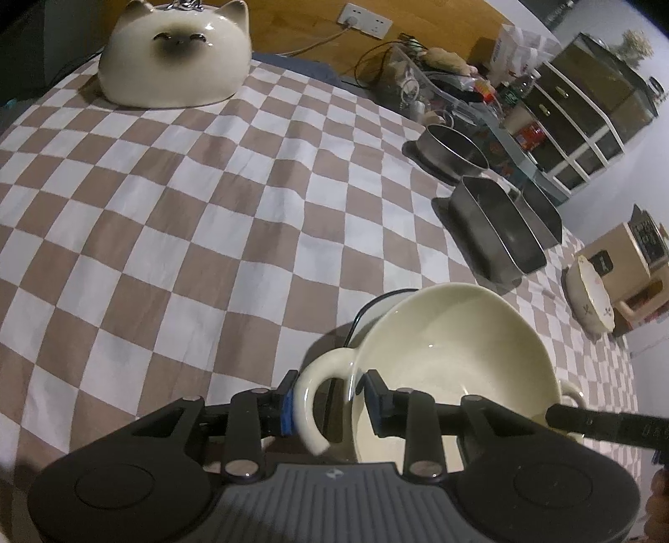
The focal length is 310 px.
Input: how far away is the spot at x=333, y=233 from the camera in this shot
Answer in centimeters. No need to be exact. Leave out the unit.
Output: 26
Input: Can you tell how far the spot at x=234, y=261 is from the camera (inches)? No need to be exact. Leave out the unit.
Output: 8
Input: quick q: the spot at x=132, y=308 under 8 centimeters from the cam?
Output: no
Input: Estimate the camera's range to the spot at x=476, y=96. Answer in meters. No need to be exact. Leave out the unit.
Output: 0.75
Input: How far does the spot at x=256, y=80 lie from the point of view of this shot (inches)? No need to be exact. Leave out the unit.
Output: 13
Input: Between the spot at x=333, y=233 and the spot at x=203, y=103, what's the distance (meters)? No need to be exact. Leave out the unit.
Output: 0.21
